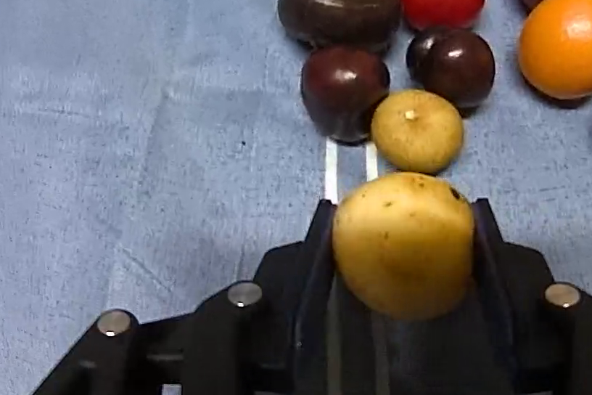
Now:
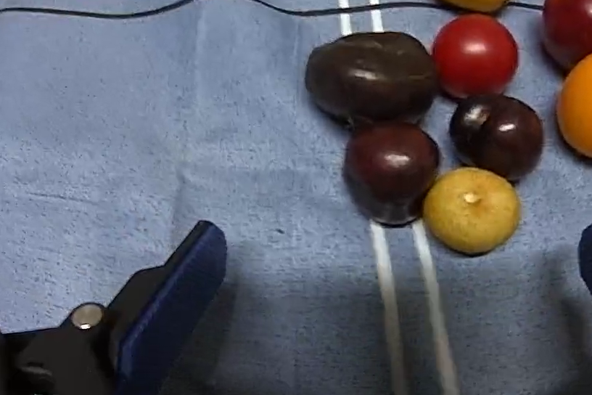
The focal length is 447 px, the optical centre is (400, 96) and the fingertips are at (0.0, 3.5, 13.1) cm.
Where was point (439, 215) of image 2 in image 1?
[380, 130]
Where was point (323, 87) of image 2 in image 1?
[288, 13]
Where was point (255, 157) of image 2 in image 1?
[230, 79]
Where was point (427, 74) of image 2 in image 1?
[383, 3]
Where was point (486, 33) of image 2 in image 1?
out of view
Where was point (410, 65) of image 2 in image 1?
out of view
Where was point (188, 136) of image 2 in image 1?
[175, 61]
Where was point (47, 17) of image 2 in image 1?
out of view
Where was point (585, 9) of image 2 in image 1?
out of view
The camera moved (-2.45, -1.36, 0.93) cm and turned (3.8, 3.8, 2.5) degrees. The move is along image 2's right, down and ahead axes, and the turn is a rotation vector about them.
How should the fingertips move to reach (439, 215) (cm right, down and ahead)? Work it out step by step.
Match in image 1: (380, 130)
Lens distortion: small
Corrected for the turn = (380, 130) rotated by (-3.8, -3.8, -2.5) degrees = (352, 162)
Disparity in x = 352 - 439 = -87 px
Pixels from centre = 352 - 400 = -48 px
Depth = (focal length × move right - pixels from centre × move ahead) / disparity = (447 × (-2.45) - (-48) × 0.93) / (-87) = (-1095.15 - (-44.64)) / (-87) = -1050.51 / (-87) = 12.1 cm
Right of the camera = (x - centre x) × depth / focal length = (439 - 400) × 12.1 / 447 = 1.1 cm
Down from the camera = (y - centre y) × depth / focal length = (215 - 96) × 12.1 / 447 = 3.2 cm
Offset = (right, down, depth) - fingertips = (1.1, 3.2, 12.1) - (0.0, 3.5, 13.1) = (1.1, -0.3, -1.0) cm
Between the fingers? yes
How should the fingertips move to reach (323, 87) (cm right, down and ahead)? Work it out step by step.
Match in image 1: (288, 13)
Lens distortion: small
Corrected for the turn = (288, 13) rotated by (-3.8, -3.8, -2.5) degrees = (254, 48)
Disparity in x = 254 - 323 = -69 px
Pixels from centre = 254 - 400 = -146 px
Depth = (focal length × move right - pixels from centre × move ahead) / disparity = (447 × (-2.45) - (-146) × 0.93) / (-69) = (-1095.15 - (-135.78)) / (-69) = -959.37 / (-69) = 13.9 cm
Right of the camera = (x - centre x) × depth / focal length = (323 - 400) × 13.9 / 447 = -2.4 cm
Down from the camera = (y - centre y) × depth / focal length = (87 - 96) × 13.9 / 447 = -0.3 cm
Offset = (right, down, depth) - fingertips = (-2.4, -0.3, 13.9) - (0.0, 3.5, 13.1) = (-2.4, -3.8, 0.8) cm
Between the fingers? no
